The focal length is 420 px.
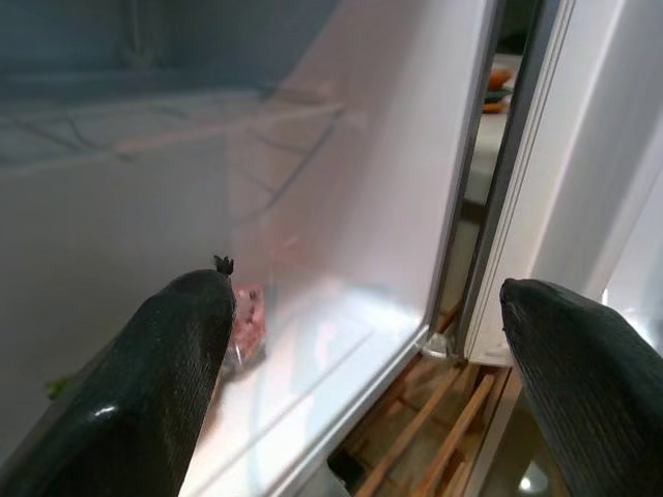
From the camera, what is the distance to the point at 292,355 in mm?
366

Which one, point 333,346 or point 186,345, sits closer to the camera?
point 186,345

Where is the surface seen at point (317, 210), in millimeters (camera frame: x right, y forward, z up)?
(-17, 432, 40)

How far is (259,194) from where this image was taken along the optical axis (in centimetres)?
43.5

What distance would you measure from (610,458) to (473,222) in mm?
298

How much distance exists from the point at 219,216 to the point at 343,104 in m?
0.15

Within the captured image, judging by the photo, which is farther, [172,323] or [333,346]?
[333,346]

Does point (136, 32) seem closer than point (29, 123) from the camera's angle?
No

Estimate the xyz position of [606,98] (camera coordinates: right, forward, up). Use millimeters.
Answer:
(166, 257, 92)

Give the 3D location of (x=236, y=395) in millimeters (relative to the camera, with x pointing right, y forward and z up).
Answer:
(-75, 328, -112)

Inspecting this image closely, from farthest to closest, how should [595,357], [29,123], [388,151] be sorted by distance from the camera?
[388,151], [29,123], [595,357]

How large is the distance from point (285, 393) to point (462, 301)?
0.581 ft

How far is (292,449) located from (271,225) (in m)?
0.24

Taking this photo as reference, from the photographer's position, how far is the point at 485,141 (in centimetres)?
31.8

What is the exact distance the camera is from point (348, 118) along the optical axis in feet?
1.22

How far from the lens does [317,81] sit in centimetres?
37.4

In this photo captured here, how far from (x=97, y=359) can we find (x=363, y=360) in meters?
0.32

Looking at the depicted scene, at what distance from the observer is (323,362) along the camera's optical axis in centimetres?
36.2

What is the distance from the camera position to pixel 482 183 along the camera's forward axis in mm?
332

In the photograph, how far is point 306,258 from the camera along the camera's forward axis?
46.2cm

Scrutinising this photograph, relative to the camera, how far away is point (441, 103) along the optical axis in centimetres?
32.0

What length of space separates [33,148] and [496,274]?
1.135 ft

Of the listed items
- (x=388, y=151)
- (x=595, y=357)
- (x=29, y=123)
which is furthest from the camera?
(x=388, y=151)
